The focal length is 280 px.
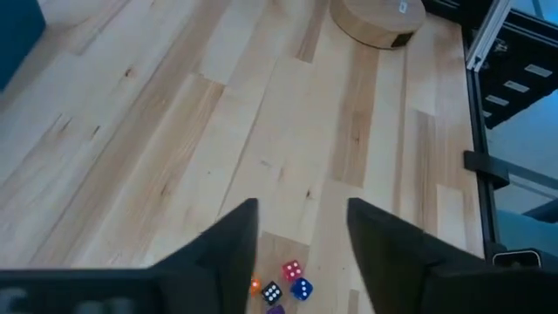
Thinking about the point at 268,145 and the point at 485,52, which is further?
the point at 485,52

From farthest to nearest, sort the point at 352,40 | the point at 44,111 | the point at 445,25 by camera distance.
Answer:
1. the point at 445,25
2. the point at 352,40
3. the point at 44,111

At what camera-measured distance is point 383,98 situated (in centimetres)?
36.5

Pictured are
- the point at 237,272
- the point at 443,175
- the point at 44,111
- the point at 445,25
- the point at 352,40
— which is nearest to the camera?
the point at 237,272

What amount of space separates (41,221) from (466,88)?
522 mm

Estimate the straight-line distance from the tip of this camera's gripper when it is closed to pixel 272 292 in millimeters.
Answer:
144

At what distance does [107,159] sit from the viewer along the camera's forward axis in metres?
0.26

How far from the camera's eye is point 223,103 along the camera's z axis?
31.2 cm

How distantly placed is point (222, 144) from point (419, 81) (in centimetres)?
29.0

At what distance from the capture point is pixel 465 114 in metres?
0.38

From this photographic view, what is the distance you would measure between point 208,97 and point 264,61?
0.09 meters

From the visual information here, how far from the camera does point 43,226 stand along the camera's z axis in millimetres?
224

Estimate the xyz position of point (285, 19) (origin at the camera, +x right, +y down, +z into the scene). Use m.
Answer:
(0.007, -0.197, 0.395)

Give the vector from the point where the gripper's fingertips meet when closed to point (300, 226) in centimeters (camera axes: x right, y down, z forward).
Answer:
(0.8, 4.4, 15.8)

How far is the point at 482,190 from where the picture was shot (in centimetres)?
32.9

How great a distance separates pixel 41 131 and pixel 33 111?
0.081 feet

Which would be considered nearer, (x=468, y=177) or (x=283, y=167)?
(x=283, y=167)

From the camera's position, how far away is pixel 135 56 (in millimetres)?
316

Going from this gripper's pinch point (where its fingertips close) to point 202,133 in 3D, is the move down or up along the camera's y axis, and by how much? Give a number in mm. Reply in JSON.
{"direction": "up", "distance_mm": 47}

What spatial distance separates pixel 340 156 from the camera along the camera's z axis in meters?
0.31

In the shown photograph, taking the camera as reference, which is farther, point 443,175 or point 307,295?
point 443,175

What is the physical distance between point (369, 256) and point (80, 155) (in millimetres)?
271

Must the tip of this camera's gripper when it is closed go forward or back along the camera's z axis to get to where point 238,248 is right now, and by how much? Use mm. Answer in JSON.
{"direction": "back", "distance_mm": 37}

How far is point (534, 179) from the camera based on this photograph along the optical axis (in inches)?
57.53

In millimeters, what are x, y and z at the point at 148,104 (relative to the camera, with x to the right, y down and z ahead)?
(-138, -58, 293)

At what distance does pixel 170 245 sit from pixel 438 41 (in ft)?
1.57

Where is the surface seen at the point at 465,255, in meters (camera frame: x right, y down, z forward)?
(0.042, 0.022, 0.064)
